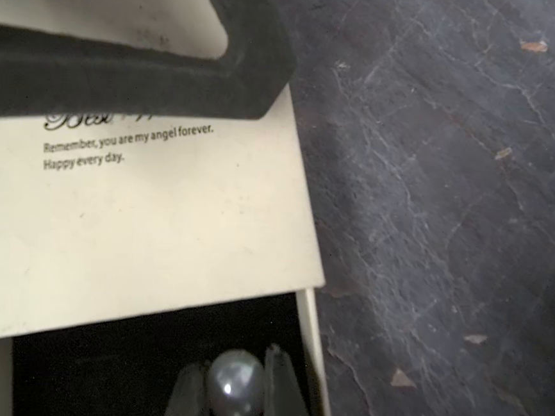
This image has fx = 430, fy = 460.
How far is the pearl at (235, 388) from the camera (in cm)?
8.2
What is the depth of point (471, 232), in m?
0.132
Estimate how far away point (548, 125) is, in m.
0.141
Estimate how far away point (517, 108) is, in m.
0.142
